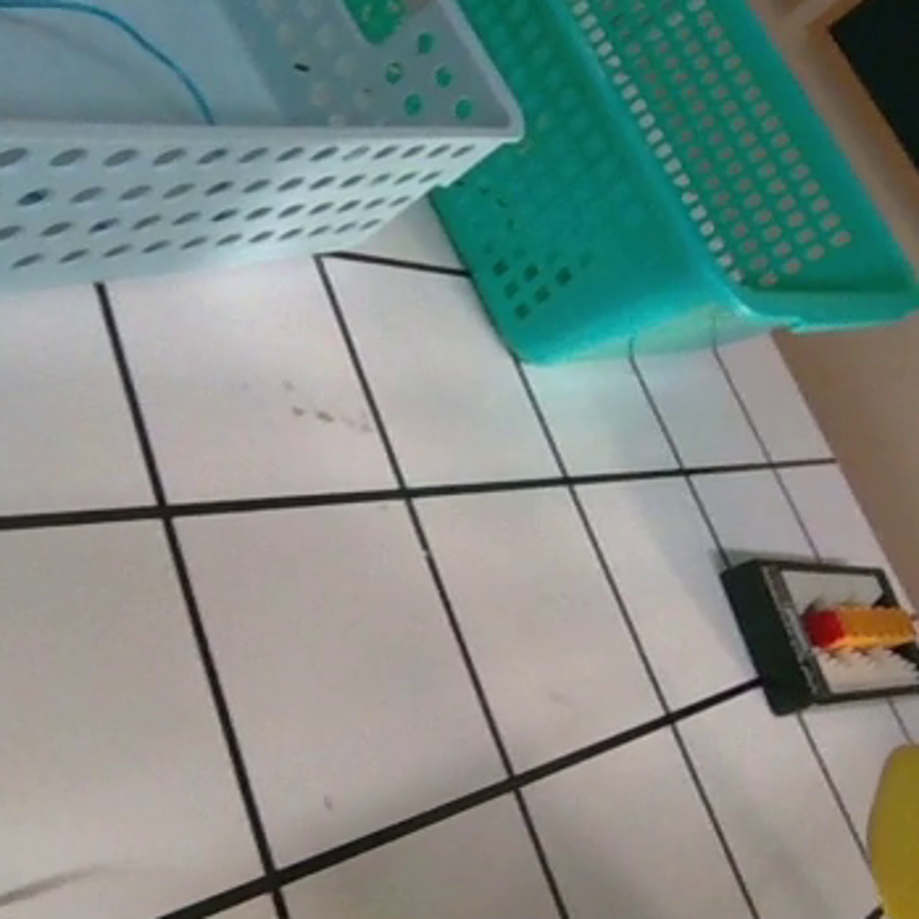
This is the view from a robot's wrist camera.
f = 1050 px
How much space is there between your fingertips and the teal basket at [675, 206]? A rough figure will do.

31cm away.

